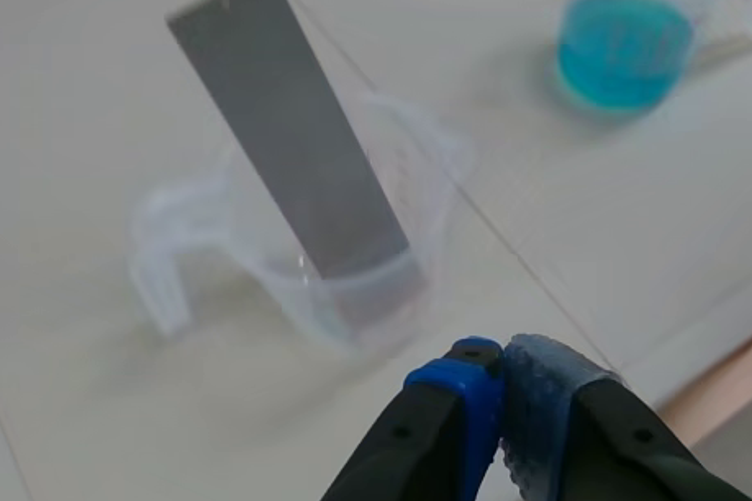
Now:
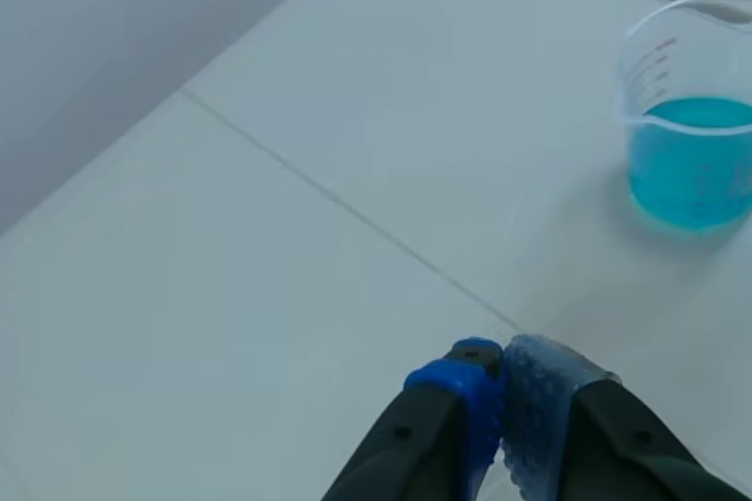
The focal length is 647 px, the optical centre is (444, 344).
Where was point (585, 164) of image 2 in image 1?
[527, 32]
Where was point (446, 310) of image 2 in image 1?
[362, 116]
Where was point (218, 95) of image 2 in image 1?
out of view
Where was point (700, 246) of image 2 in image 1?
[603, 122]
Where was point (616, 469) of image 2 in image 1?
on the gripper
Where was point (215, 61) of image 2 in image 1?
out of view
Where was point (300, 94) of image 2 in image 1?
out of view
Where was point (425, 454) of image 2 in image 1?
on the gripper
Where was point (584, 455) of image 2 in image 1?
on the gripper
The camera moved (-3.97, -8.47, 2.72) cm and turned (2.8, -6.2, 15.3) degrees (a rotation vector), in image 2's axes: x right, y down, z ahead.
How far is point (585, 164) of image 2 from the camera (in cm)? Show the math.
Match in image 1: (527, 32)
Lens distortion: small
Corrected for the turn = (527, 32) rotated by (-2.8, 6.2, -15.3) degrees = (515, 46)
Parallax in y = 46 - 164 = -118 px
Pixels from centre = 46 - 344 = -298 px
Depth = (focal length * move down - pixels from centre * move ahead) / parallax = (647 * (-8.47) - (-298) * 2.72) / (-118) = (-5480.09 - (-810.56)) / (-118) = -4669.53 / (-118) = 39.6 cm
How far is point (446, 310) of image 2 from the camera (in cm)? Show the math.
Match in image 1: (362, 116)
Lens distortion: small
Corrected for the turn = (362, 116) rotated by (-2.8, 6.2, -15.3) degrees = (381, 173)
Parallax in y = 173 - 310 = -137 px
Pixels from centre = 173 - 344 = -171 px
Depth = (focal length * move down - pixels from centre * move ahead) / parallax = (647 * (-8.47) - (-171) * 2.72) / (-137) = (-5480.09 - (-465.12)) / (-137) = -5014.97 / (-137) = 36.6 cm
